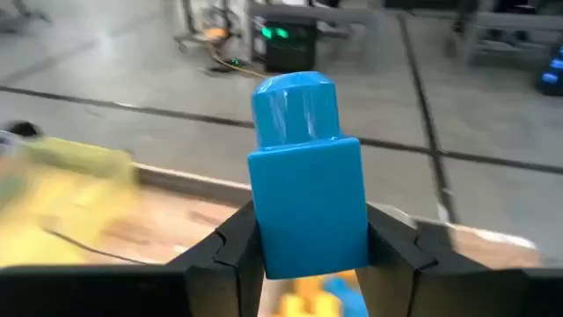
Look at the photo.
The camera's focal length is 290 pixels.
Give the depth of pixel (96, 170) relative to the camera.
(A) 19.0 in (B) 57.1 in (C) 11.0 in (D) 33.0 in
(A) 19.0 in

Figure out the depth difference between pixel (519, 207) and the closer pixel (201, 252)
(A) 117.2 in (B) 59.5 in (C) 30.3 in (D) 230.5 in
(B) 59.5 in

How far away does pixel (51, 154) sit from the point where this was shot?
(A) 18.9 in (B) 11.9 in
(A) 18.9 in

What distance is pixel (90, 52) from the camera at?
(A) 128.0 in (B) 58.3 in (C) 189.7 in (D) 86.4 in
(A) 128.0 in

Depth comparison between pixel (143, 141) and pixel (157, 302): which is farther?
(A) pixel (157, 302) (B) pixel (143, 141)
(B) pixel (143, 141)

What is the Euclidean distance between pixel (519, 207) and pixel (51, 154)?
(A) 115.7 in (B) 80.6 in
(B) 80.6 in

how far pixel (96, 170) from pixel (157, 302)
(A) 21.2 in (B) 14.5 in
(A) 21.2 in

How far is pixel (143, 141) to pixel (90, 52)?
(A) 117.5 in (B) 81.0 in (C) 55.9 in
(B) 81.0 in

